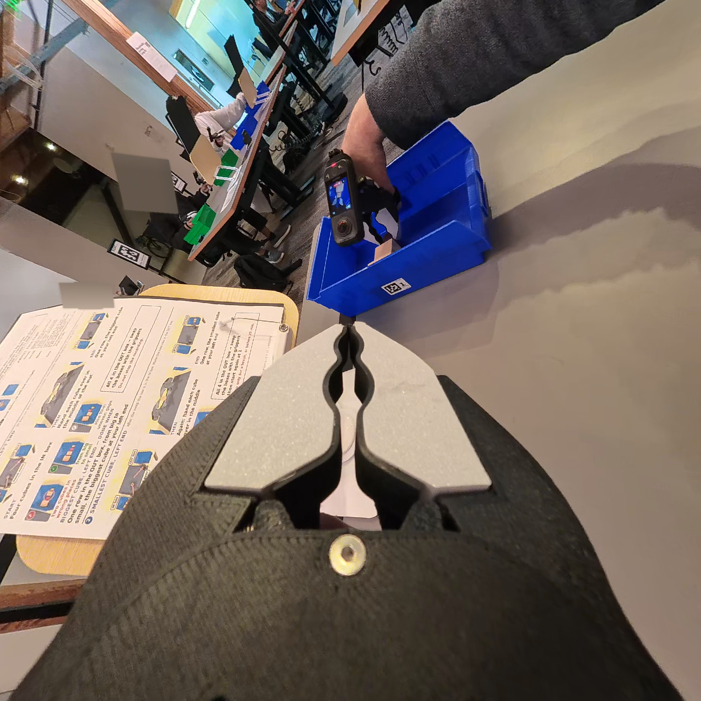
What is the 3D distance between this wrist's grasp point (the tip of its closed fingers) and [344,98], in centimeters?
436.1

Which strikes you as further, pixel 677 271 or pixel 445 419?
pixel 677 271

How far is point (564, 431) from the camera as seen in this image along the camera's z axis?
284 millimetres

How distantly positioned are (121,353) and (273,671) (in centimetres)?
43.6

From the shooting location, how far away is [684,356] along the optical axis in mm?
248

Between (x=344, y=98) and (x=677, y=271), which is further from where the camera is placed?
(x=344, y=98)

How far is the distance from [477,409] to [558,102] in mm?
597

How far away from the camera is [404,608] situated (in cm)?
4.3

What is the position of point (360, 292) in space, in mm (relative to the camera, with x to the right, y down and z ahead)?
(18, -98, 498)

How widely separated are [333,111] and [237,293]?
4024 mm

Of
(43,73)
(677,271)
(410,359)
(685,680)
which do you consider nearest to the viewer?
(410,359)

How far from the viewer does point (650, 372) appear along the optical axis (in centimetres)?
25.9

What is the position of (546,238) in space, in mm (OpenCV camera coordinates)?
(248, -141, 372)

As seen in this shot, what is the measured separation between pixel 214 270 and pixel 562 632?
540.5cm

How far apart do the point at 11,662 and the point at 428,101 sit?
440.5cm

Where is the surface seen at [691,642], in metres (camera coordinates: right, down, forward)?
(0.226, 0.194, 0.195)

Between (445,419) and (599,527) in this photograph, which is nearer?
(445,419)

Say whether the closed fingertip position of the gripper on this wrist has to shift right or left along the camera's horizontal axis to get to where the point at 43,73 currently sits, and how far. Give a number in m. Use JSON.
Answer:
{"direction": "left", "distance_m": 4.851}

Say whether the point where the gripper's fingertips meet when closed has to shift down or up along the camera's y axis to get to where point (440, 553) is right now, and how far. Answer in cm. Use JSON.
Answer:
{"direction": "down", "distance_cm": 4.4}

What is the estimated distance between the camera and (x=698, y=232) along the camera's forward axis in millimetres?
273

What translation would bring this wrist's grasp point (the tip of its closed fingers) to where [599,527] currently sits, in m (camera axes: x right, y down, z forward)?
(0.206, 0.157, 0.101)

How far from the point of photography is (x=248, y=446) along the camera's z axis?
7.2 cm

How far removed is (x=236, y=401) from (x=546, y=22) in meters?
0.43

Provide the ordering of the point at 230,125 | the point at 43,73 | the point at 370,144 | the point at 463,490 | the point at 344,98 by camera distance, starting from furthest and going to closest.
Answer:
the point at 43,73 → the point at 344,98 → the point at 230,125 → the point at 370,144 → the point at 463,490

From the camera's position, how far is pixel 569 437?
280 millimetres

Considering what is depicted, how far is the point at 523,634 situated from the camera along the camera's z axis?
41 mm

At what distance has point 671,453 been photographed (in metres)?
0.23
